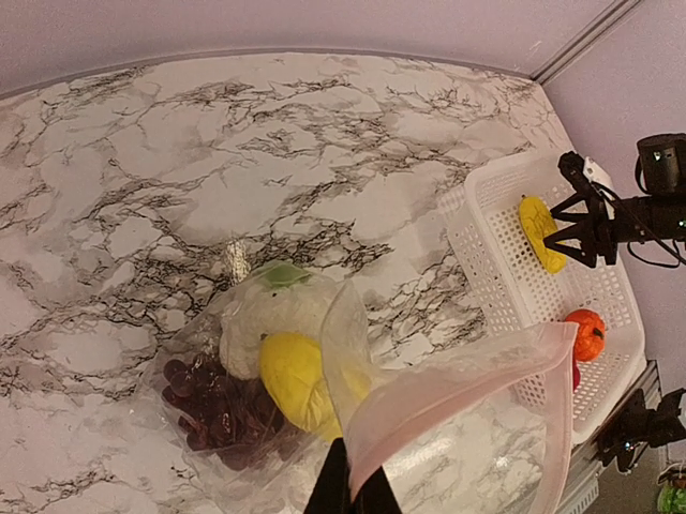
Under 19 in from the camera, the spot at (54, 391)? yep
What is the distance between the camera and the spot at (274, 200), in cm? 39 cm
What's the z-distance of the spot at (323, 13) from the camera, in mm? 433 mm
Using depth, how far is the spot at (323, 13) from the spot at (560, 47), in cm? 56 cm
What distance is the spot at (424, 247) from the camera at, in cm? 45 cm
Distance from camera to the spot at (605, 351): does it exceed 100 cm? nope
